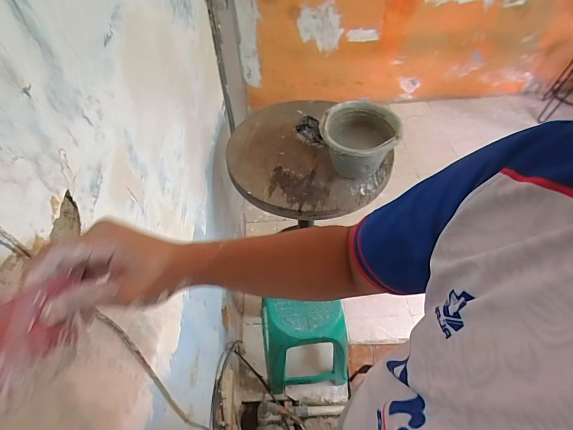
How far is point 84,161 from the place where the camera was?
42.9 centimetres

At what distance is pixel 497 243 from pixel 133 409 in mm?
570

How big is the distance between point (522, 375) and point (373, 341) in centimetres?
150.0

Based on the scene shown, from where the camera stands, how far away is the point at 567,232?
205 mm

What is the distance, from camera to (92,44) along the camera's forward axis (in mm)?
473

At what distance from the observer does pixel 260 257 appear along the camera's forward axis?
0.409 meters

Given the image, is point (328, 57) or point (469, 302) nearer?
point (469, 302)

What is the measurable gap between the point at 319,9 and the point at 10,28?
2.379 meters

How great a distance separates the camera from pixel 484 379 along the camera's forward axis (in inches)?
8.81

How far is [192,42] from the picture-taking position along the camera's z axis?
111.2cm

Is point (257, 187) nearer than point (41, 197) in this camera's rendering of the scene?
No

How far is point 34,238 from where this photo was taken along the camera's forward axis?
1.121ft

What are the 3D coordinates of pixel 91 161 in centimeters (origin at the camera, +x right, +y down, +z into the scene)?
(-25.1, -6.9, 44.2)

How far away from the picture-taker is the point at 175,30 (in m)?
0.882

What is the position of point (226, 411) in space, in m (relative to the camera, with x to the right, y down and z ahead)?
(-0.178, 0.585, 1.025)

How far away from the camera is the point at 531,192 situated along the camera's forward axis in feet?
0.761

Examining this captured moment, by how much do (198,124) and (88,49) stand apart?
2.160ft

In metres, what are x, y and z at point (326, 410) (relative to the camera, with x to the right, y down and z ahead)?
(0.165, 0.801, 1.413)

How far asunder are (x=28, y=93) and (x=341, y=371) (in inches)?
52.59

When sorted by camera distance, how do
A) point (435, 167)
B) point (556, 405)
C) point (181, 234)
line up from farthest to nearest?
point (435, 167)
point (181, 234)
point (556, 405)

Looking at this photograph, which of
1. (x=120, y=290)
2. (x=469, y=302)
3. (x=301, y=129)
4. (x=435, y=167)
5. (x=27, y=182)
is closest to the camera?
(x=469, y=302)

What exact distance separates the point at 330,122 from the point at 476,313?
0.973 m

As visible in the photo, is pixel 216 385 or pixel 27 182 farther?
pixel 216 385
